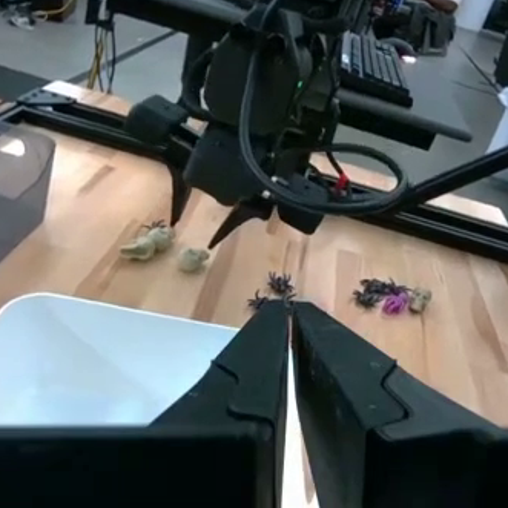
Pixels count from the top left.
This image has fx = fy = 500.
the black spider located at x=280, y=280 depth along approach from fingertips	0.37 m
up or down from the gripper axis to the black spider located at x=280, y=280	down
